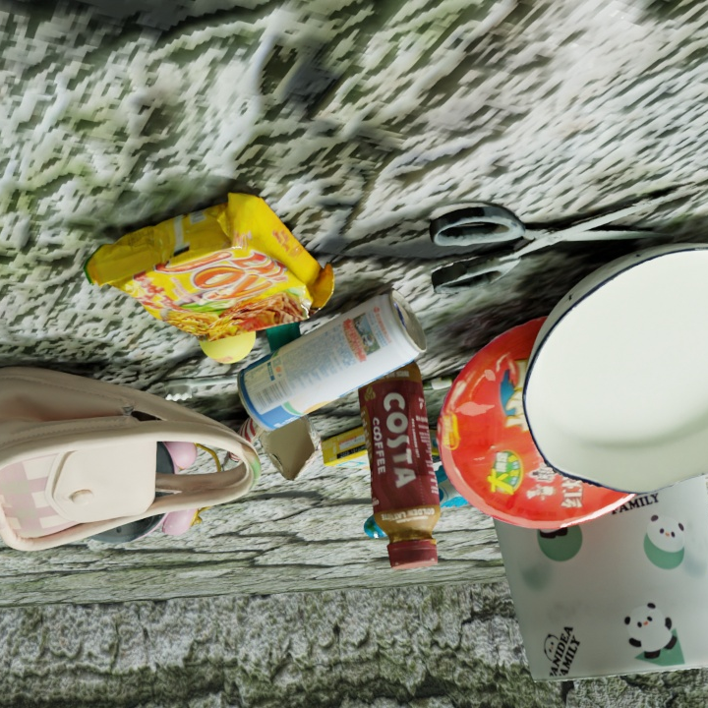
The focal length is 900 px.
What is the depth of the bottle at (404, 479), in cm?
77.5
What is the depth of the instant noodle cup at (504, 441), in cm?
73.4
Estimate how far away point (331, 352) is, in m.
0.632
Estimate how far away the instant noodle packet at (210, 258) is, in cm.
54.2
